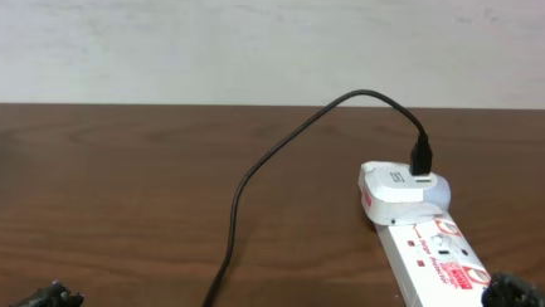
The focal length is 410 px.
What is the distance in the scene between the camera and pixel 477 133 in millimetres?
554

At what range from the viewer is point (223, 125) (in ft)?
1.83

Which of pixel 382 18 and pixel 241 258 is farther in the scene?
pixel 382 18

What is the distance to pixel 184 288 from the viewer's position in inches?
12.08

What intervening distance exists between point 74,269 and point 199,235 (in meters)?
0.10

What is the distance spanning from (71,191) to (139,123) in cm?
16.3

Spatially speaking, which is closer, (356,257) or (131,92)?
(356,257)

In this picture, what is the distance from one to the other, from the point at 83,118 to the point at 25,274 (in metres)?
0.30

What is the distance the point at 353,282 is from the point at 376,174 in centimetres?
9.2

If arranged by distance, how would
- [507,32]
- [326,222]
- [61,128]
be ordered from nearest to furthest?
[326,222] < [61,128] < [507,32]

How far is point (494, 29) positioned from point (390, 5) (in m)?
0.15

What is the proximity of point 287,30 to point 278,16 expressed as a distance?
0.02 meters

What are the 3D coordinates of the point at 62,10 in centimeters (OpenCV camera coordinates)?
(-28.2, -19.1, 54.7)

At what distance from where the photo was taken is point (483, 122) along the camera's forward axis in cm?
58.4

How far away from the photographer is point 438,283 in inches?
11.10

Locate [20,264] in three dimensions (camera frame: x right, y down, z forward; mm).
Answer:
(-205, 91, 324)

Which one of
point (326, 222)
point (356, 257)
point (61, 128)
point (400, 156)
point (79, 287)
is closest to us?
point (79, 287)

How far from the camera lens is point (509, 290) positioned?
0.277ft

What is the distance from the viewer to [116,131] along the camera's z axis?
0.54 m

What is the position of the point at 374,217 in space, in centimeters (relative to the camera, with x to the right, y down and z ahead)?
(8.5, 5.4, 34.2)

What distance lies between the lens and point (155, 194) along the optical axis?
1.360ft

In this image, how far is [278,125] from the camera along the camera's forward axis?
562 millimetres

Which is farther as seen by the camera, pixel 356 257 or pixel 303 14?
pixel 303 14
